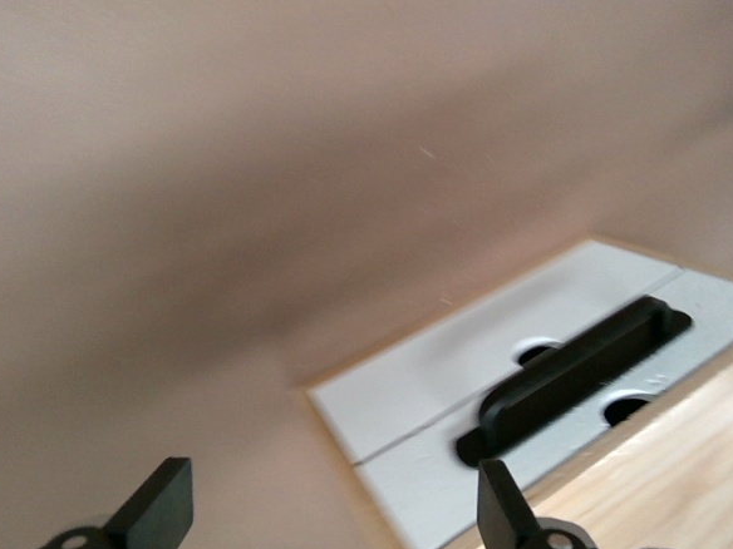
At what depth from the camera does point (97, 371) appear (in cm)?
34.5

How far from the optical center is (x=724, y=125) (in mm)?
571

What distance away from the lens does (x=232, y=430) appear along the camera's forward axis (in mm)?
407

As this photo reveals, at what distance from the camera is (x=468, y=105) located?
41.5cm

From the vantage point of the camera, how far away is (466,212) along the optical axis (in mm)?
448

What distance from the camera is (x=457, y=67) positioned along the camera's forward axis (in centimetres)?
40.0

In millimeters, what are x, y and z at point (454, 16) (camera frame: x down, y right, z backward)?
(-203, 70, -386)

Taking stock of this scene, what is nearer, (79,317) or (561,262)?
(79,317)

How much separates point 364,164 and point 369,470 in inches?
9.00

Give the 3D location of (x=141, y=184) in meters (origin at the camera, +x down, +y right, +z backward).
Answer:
(-0.059, -0.149, -0.323)

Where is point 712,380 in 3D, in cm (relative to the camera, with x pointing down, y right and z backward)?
(6.9, 22.4, -31.0)

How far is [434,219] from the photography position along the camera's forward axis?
1.428ft

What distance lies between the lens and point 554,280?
462 millimetres

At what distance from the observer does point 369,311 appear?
1.425 feet

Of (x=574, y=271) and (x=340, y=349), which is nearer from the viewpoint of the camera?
(x=340, y=349)

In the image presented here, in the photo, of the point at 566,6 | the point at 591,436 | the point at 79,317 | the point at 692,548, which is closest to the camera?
the point at 591,436

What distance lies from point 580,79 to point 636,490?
1.171 feet

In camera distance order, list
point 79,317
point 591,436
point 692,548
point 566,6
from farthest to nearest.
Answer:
point 566,6 → point 692,548 → point 79,317 → point 591,436

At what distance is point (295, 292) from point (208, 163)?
120 millimetres

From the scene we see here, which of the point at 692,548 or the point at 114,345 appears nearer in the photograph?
the point at 114,345

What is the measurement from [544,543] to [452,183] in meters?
0.36

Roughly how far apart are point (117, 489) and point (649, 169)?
0.61 meters

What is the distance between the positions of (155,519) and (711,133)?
676 mm
